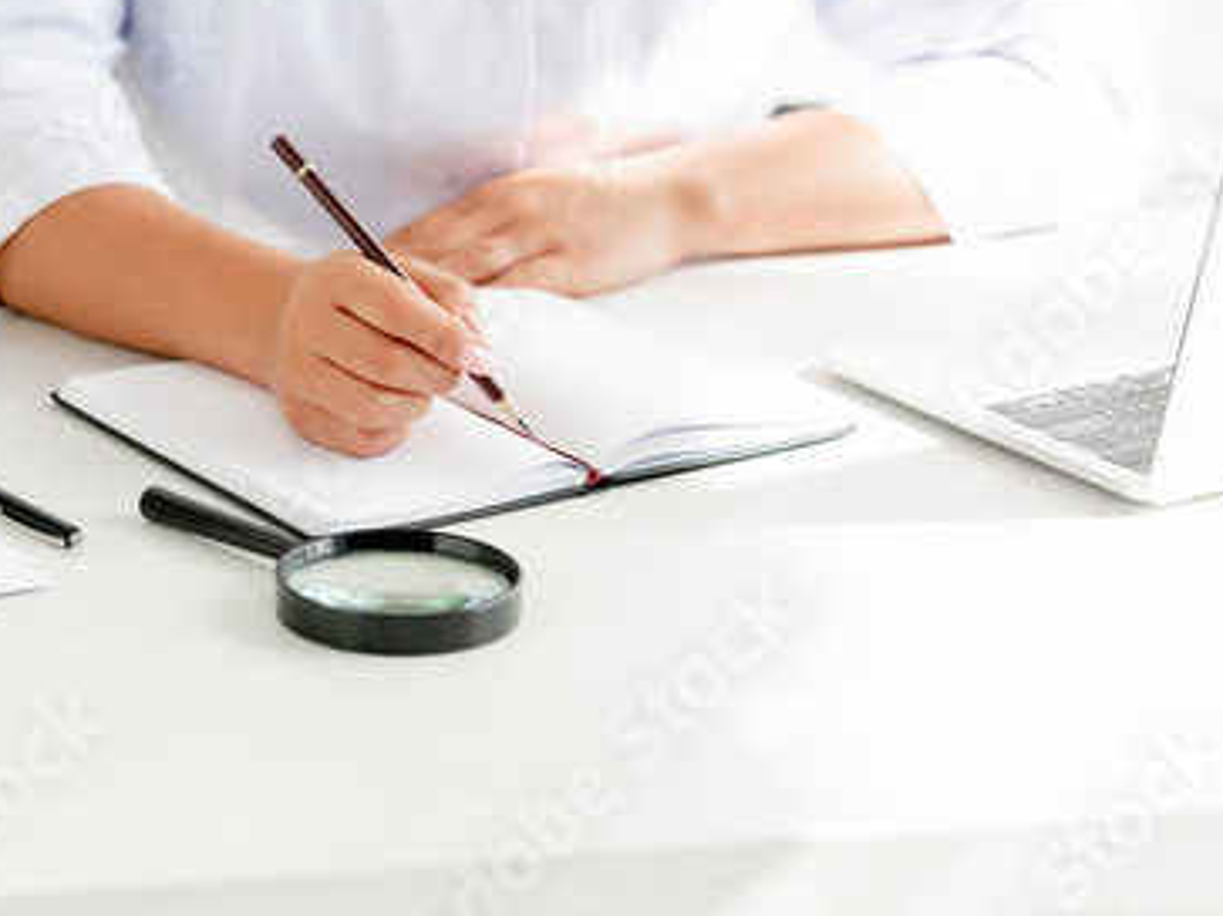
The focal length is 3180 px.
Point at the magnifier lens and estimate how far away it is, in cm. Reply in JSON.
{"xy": [399, 584], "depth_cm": 122.6}
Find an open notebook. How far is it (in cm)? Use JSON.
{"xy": [459, 436], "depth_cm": 139.5}
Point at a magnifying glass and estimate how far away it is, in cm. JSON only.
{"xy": [372, 580], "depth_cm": 122.8}
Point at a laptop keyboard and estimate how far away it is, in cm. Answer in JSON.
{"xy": [1103, 415], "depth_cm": 144.5}
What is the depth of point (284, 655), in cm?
119.1
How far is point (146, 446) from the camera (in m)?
1.398
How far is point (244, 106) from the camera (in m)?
1.847
